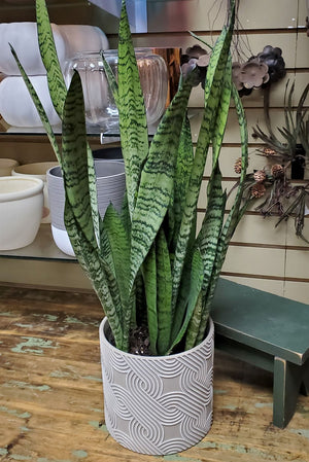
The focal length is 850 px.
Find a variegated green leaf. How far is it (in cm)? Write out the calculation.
Location: (158, 179)
Edges: (131, 282), (191, 76)
Size in the image = √((191 - 131)² + (282 - 76)²) = 215 px
Actual size ≈ 36.2 cm
Distance = focal length × actual size / size in the image = 850 × 36.2 / 215 = 143.1 cm
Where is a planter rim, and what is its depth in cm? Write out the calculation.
Location: (151, 358)
Edges: (100, 341), (207, 341)
Size in the image = 207 - 100 = 107 px
Actual size ≈ 20.7 cm
Distance = focal length × actual size / size in the image = 850 × 20.7 / 107 = 164.4 cm
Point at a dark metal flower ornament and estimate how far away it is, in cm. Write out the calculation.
Location: (195, 62)
Edges: (193, 46), (203, 87)
Size in the image = √((203 - 193)² + (87 - 46)²) = 42 px
Actual size ≈ 9.7 cm
Distance = focal length × actual size / size in the image = 850 × 9.7 / 42 = 196.3 cm
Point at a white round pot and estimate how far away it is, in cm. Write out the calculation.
Location: (158, 396)
Edges: (103, 385), (211, 407)
Size in the image = √((211 - 103)² + (407 - 385)²) = 110 px
Actual size ≈ 20.2 cm
Distance = focal length × actual size / size in the image = 850 × 20.2 / 110 = 156.1 cm
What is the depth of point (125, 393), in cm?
155.0
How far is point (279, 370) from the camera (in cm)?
160.5
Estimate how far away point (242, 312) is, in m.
1.744
